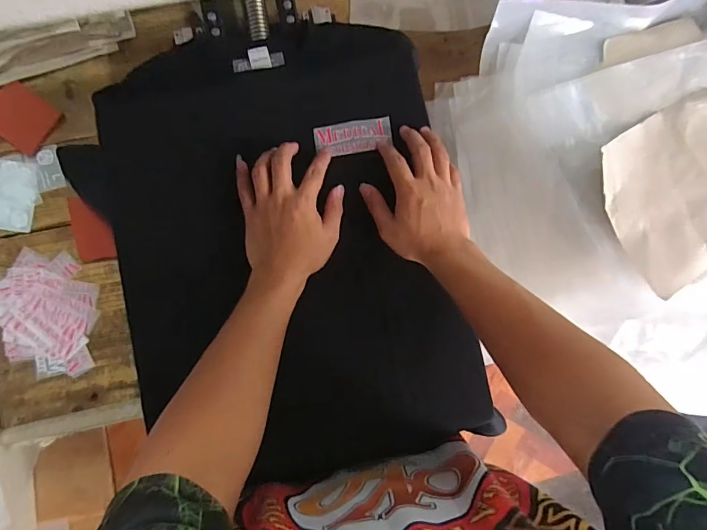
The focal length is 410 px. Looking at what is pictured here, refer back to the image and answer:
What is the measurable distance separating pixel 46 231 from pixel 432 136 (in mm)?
555

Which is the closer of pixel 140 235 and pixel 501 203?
pixel 140 235

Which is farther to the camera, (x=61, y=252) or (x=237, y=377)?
(x=61, y=252)

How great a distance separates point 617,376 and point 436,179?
0.255m

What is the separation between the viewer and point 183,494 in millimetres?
289

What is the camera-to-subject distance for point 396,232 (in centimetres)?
45.4

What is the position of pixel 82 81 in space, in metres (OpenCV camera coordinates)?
(-0.405, -0.275, 0.614)

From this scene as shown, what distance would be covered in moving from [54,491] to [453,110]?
0.864 m

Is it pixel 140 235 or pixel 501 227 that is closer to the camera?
pixel 140 235

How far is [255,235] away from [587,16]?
0.532m

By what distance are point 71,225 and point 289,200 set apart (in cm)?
35.7

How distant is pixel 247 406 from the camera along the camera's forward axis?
0.352 meters

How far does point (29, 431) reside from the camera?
58.2 cm

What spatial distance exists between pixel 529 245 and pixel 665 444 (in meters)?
0.352

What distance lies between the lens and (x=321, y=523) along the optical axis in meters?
0.349

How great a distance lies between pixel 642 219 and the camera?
0.548 meters

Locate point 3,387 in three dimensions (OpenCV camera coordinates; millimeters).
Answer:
(-501, 175, 589)

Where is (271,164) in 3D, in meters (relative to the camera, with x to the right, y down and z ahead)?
(-0.090, -0.110, 0.450)

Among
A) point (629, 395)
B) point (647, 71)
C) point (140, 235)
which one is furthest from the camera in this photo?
point (647, 71)

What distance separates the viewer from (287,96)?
1.890ft

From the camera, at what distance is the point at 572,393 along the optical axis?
13.08 inches

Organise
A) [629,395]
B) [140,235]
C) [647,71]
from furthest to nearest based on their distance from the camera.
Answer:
1. [647,71]
2. [140,235]
3. [629,395]

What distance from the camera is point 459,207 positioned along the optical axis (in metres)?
0.469
